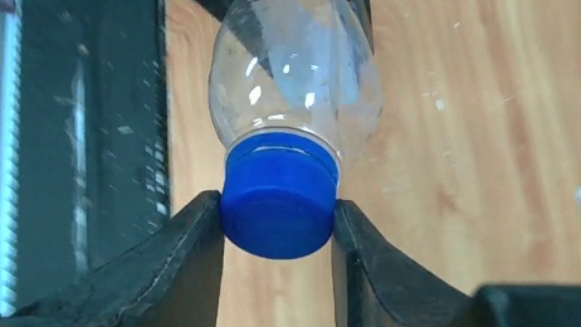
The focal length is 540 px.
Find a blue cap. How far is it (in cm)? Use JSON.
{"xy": [279, 185], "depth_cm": 12.9}
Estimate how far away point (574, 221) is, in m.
0.384
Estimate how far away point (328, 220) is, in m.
0.134
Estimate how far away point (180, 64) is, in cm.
43.9
